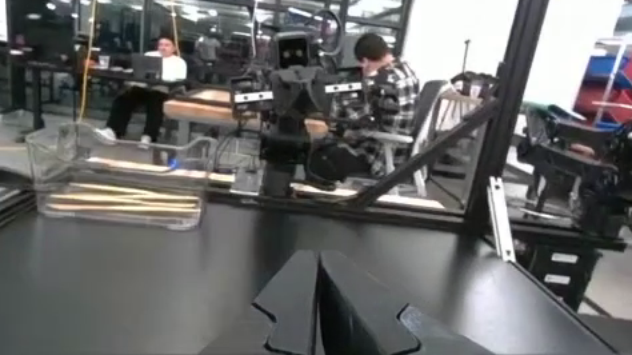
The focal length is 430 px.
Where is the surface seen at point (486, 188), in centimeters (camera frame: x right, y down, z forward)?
(29.6, 2.1, 78.7)

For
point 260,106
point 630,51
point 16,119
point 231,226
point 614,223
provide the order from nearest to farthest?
1. point 260,106
2. point 231,226
3. point 614,223
4. point 630,51
5. point 16,119

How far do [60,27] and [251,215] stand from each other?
13.895 feet

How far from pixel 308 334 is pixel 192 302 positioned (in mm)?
401

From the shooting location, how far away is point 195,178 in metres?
0.723

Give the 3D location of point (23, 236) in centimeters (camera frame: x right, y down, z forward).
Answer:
(-36.3, 7.3, 49.8)

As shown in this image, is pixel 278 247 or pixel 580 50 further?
pixel 580 50

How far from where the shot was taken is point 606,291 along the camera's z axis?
9.064 ft

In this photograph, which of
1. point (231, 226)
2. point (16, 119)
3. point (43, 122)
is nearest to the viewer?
point (231, 226)

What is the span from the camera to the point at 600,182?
807 mm

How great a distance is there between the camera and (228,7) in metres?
4.490

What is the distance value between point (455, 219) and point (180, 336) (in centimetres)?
57.9

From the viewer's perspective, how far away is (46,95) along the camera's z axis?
4621 millimetres

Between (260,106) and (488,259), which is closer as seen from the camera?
(260,106)

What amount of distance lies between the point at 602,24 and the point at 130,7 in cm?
439.7

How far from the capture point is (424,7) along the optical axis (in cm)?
468.0

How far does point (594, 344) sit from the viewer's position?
0.484 metres

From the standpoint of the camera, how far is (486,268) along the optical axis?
64.5 centimetres

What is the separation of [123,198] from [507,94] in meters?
0.651

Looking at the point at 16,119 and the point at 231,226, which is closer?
the point at 231,226

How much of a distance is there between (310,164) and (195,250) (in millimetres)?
292

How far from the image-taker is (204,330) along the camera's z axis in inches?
15.31

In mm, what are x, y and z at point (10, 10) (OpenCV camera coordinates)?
(-2844, -1560, 3795)
